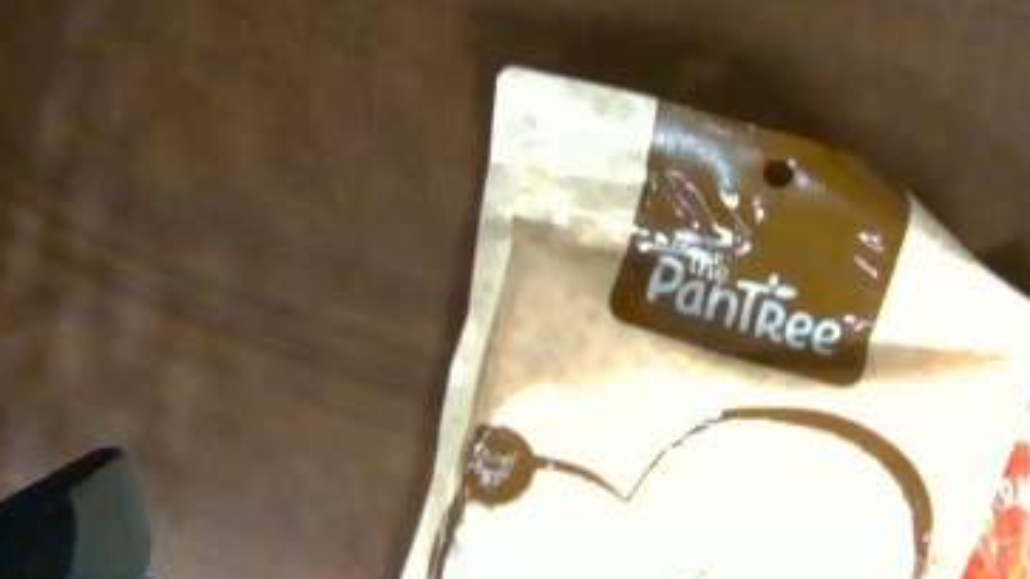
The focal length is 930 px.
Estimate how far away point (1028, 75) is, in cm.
27.0
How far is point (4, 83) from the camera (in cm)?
27.8
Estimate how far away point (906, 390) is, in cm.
24.0
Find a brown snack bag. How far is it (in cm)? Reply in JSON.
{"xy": [690, 424], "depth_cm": 24.8}
